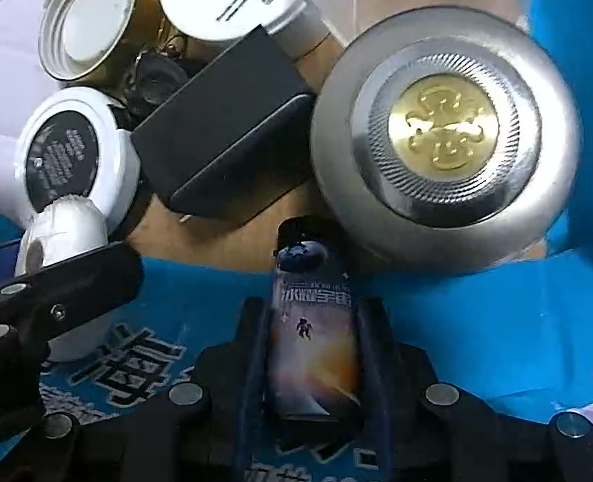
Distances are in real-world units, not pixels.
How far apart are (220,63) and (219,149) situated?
0.083ft

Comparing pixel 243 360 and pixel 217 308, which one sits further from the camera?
pixel 217 308

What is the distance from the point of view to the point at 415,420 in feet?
0.245

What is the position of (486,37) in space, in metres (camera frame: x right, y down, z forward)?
(0.046, -0.048, 0.089)

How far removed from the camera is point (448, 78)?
9.1cm

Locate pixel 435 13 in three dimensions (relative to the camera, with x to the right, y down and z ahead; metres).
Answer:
(0.035, -0.057, 0.094)

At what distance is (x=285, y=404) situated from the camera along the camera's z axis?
0.100m

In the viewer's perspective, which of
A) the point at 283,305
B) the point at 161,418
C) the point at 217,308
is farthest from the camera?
the point at 217,308

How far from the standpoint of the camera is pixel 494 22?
8.9 centimetres

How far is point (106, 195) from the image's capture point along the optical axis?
0.162 m

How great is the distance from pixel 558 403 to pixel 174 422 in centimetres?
9.2

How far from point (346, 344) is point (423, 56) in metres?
0.073

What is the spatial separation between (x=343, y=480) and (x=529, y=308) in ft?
0.244

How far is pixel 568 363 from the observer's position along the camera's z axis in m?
0.099

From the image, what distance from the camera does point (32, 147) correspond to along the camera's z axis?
173 mm

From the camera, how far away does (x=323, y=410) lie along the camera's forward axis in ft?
0.319

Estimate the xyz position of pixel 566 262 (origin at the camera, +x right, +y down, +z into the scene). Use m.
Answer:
(0.087, 0.009, 0.121)

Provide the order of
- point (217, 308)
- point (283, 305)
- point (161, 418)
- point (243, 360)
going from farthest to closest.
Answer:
point (217, 308)
point (283, 305)
point (243, 360)
point (161, 418)

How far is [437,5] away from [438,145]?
0.039m

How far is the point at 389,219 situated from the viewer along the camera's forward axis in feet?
0.327

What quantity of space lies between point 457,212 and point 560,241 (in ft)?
0.209

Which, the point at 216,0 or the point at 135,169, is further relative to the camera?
the point at 135,169
